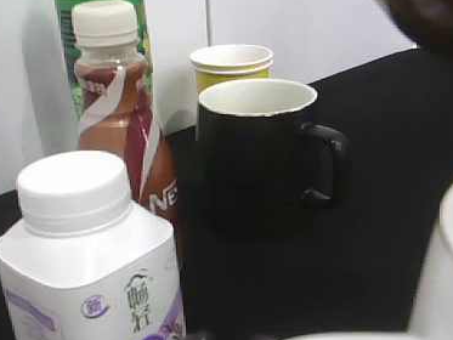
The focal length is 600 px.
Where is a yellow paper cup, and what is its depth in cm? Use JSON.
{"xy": [231, 64], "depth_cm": 48.8}
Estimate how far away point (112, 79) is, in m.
0.30
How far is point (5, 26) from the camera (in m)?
0.43
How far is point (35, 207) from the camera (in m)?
0.20
